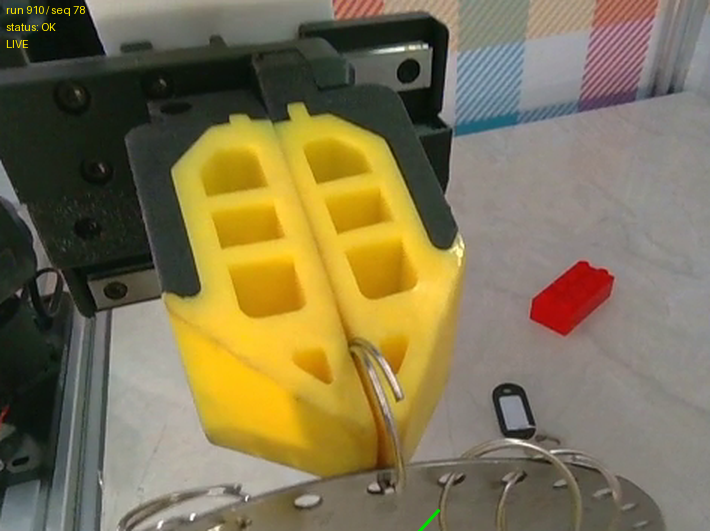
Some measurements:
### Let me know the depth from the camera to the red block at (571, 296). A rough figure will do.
Somewhere near 17 inches.

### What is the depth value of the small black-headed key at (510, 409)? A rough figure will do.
Roughly 15 inches.

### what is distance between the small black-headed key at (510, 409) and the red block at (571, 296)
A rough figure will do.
About 4 inches apart.

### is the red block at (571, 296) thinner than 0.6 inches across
no

